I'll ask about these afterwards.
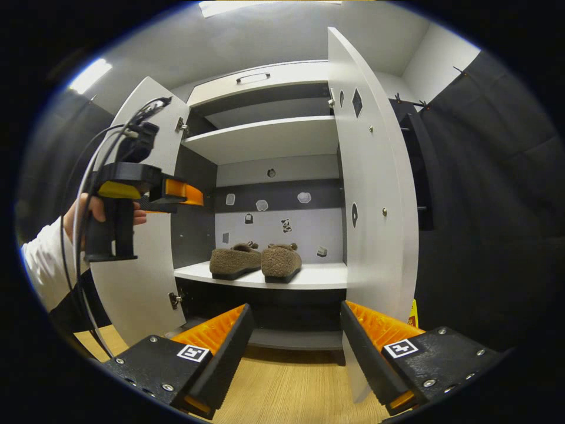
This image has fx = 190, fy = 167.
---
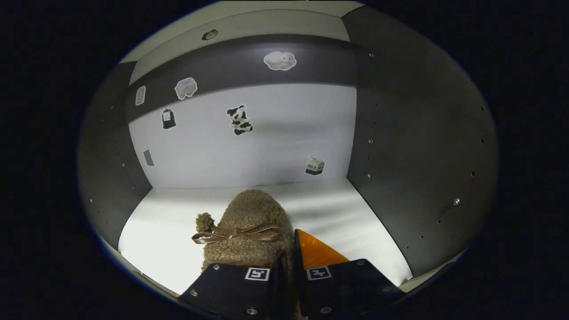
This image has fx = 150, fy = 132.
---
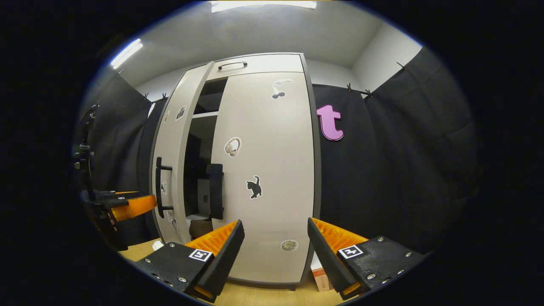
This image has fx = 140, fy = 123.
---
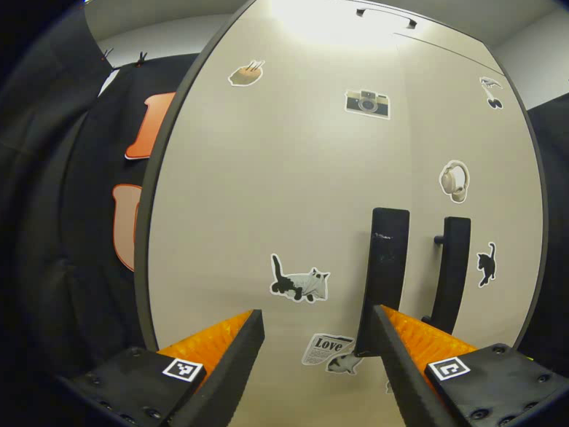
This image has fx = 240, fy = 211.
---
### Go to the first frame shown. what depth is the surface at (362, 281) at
22cm.

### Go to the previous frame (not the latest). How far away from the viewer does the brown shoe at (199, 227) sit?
29cm.

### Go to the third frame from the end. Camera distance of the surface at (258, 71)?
18cm.

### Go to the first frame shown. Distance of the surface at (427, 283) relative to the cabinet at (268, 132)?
92cm.

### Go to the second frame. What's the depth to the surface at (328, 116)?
23cm.

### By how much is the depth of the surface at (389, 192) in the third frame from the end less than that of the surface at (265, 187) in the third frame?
12cm.

